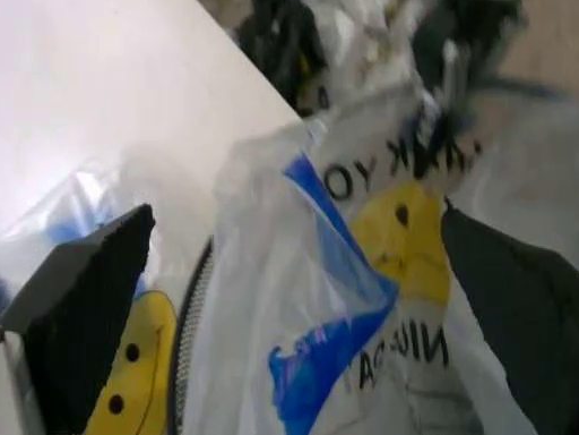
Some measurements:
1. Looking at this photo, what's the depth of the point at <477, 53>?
Approximately 25.2 centimeters.
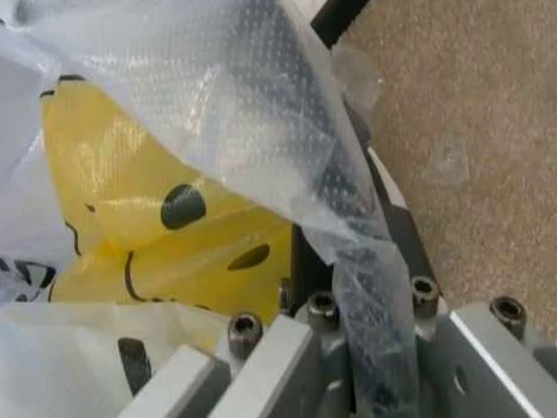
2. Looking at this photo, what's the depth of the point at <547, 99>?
Approximately 36.0 centimeters.
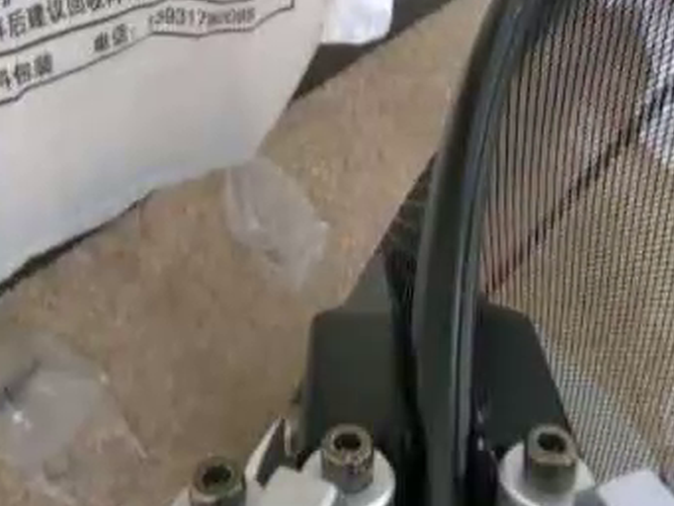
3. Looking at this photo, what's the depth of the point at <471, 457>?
Approximately 9.8 centimeters.
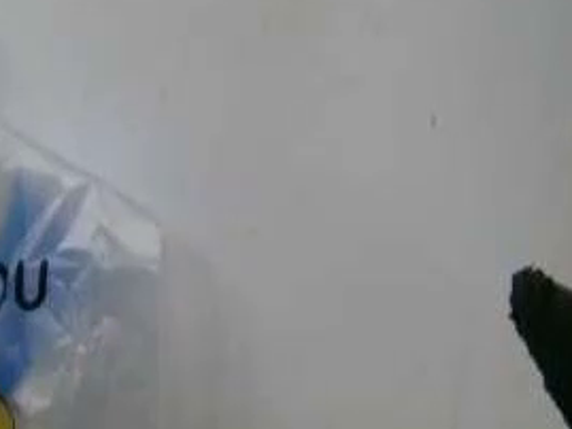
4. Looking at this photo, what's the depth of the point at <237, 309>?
Approximately 48.9 centimeters.
